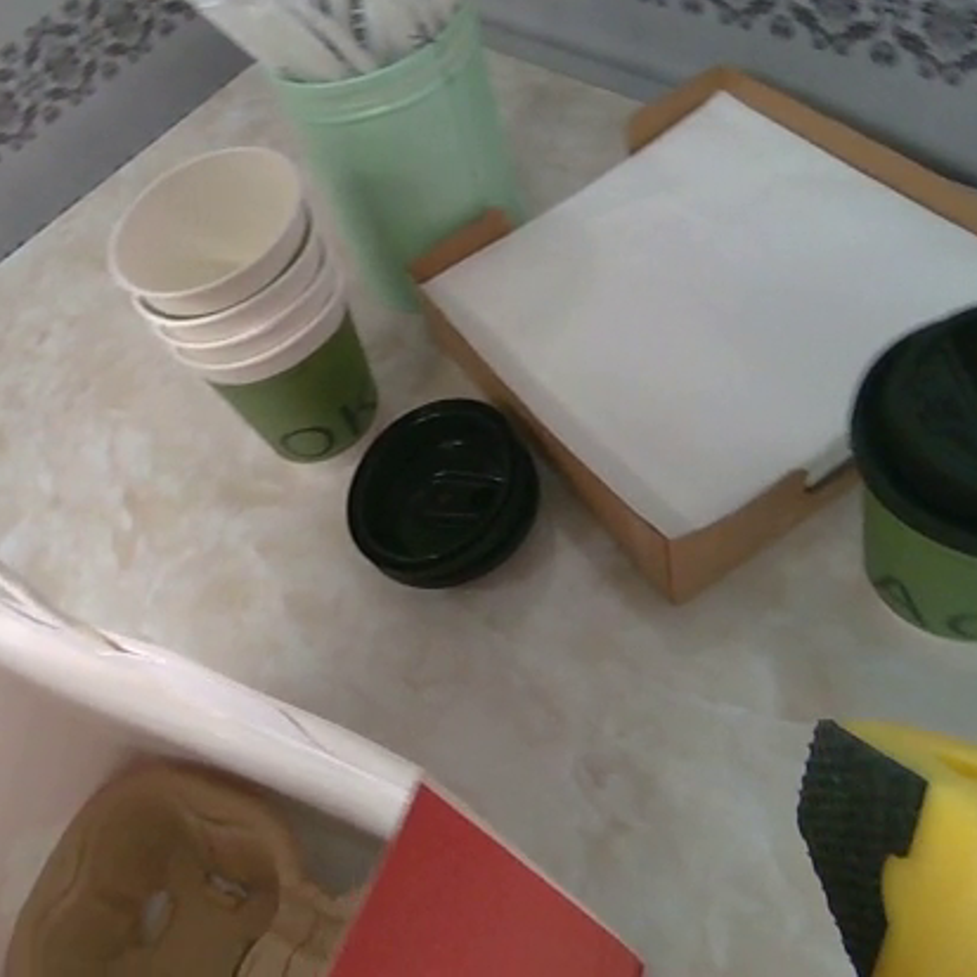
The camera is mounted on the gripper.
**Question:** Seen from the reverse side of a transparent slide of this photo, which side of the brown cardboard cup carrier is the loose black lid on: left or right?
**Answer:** left

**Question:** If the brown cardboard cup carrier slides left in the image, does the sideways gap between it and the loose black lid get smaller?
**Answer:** no

